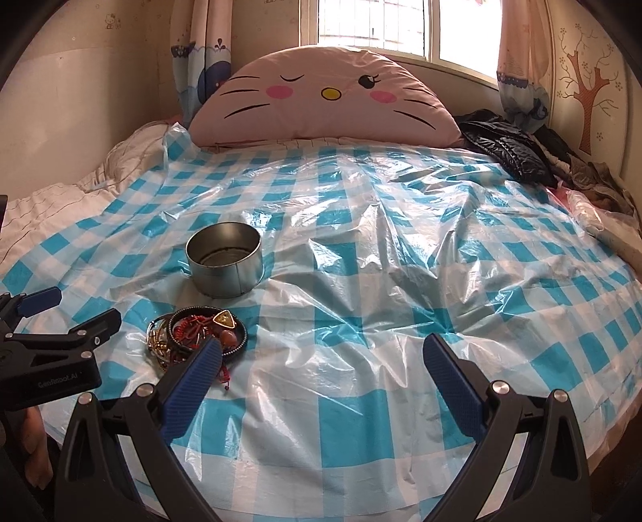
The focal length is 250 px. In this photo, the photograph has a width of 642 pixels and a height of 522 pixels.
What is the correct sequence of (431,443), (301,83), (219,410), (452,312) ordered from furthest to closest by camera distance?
(301,83)
(452,312)
(219,410)
(431,443)

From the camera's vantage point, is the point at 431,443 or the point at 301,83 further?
the point at 301,83

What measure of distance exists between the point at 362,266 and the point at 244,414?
0.21 meters

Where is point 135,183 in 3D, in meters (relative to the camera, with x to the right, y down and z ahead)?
(-0.507, -0.233, 0.499)

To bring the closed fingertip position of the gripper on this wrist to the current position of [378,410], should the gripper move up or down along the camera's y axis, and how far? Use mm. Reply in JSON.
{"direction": "down", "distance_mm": 64}

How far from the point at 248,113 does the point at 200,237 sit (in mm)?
714

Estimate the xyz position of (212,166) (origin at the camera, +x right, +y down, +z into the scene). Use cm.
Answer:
(-36.2, -34.0, 70.8)

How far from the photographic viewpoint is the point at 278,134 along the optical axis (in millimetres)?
834

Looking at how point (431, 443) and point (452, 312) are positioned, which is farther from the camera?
point (452, 312)

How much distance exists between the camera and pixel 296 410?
0.16 metres

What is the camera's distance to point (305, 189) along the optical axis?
51.4 centimetres

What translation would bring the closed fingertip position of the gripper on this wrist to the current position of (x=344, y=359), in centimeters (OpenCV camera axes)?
(1.7, 3.9, 6.9)

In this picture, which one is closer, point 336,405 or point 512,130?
point 336,405

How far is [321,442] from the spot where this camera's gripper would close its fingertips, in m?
0.08

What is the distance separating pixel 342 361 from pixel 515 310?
8.15 inches

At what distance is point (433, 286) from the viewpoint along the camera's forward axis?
26.9 centimetres

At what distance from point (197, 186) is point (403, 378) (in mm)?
644

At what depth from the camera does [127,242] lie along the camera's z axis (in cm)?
33.8

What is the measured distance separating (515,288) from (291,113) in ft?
2.90

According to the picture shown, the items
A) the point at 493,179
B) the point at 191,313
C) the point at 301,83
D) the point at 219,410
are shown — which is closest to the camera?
the point at 219,410

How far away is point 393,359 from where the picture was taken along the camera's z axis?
7.56 inches

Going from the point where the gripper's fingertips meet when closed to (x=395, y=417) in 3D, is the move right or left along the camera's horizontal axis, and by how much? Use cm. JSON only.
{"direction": "right", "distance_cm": 5.0}

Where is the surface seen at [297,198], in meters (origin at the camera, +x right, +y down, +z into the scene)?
(-0.049, -0.137, 0.465)

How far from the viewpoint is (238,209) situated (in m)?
0.42

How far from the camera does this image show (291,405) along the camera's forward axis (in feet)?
0.53

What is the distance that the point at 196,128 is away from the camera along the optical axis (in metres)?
0.76

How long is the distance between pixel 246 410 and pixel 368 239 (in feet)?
0.84
